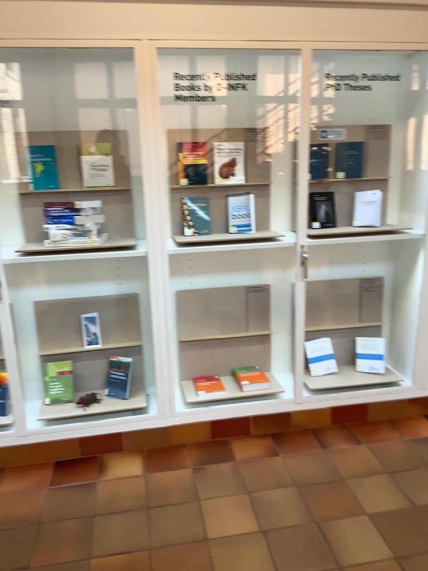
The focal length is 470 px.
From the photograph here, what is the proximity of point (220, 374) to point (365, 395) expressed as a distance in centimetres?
91

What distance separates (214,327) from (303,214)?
92cm

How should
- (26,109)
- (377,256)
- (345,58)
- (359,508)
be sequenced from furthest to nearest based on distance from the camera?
(377,256) > (345,58) > (26,109) > (359,508)

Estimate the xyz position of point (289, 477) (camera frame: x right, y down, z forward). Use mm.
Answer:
(394, 1018, 2438)

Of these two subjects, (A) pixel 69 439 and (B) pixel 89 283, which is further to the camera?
(B) pixel 89 283

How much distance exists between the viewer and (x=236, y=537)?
81.1 inches

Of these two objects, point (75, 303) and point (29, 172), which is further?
point (75, 303)

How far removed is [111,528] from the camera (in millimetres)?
2129

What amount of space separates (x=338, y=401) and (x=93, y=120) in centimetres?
219

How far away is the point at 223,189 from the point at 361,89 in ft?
3.38

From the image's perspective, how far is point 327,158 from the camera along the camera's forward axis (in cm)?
286

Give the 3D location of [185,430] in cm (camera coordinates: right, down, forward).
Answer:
(-16, 88, 277)

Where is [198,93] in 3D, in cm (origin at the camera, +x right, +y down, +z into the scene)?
(-8, -106, 270)

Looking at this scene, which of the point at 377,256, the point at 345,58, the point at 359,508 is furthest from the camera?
the point at 377,256

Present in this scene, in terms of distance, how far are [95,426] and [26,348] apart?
640mm

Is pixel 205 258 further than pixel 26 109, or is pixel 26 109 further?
pixel 205 258

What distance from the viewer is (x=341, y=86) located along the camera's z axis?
111 inches

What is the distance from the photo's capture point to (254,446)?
106 inches

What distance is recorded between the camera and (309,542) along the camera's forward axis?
202 cm

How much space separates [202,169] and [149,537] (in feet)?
6.23

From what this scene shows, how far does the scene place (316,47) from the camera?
2375mm

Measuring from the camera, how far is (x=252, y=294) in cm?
303

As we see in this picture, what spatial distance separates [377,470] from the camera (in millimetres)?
2473
